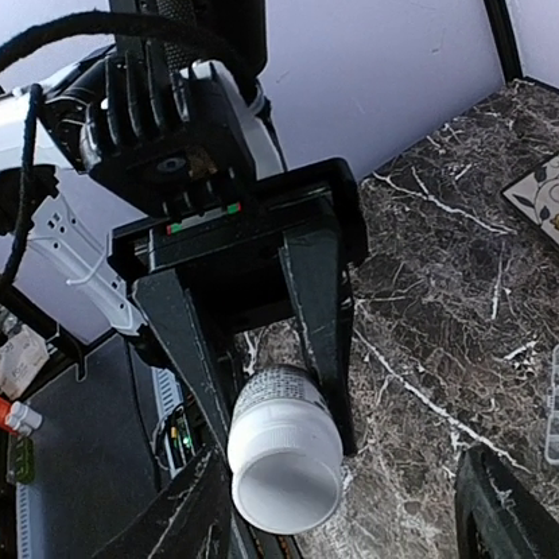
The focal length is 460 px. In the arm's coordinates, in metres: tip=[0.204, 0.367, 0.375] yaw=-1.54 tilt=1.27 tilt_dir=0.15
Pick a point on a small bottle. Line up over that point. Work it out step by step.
Small bottle: pixel (283, 438)
Where the gripper would land: below the picture
Gap right in the picture ≈ -0.016 m
Gap up in the picture ≈ 0.010 m
Picture right, in the arm's axes = (cos(yaw), sin(yaw)) = (cos(-1.54), sin(-1.54)) = (0.031, -1.000)
Picture up, in the arm's axes = (-sin(yaw), cos(yaw)) = (1.000, 0.031)
Move = gap right × picture right + gap up × picture up = -0.016 × (0.031, -1.000) + 0.010 × (1.000, 0.031) = (0.010, 0.016) m
Goal = tip + move = (0.204, 0.367) + (0.010, 0.016) = (0.214, 0.383) m
Length of the move = √(0.010² + 0.016²) = 0.019 m
Already lined up (within 0.02 m)? 0.019 < 0.02, so yes
